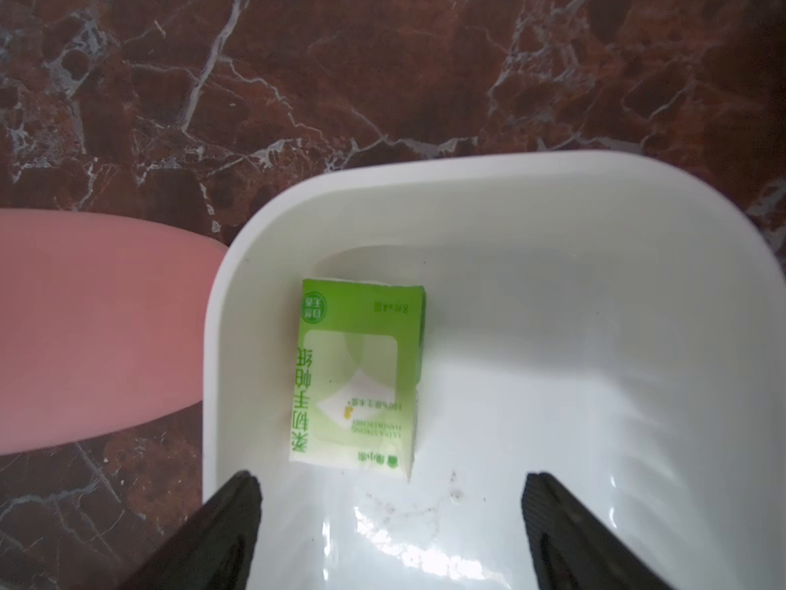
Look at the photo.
Suppose you drive the end effector forward by 0.09 m. Would you still come up short of the storage box at (x=596, y=210)? Return a boolean.

false

Operator question: how far should I jog the arm left/right and up/down to center on the storage box at (x=596, y=210)? Use a full sentence.

To center the storage box at (x=596, y=210) on the tool axis, the gripper moves 0.064 m right and 0.062 m up.

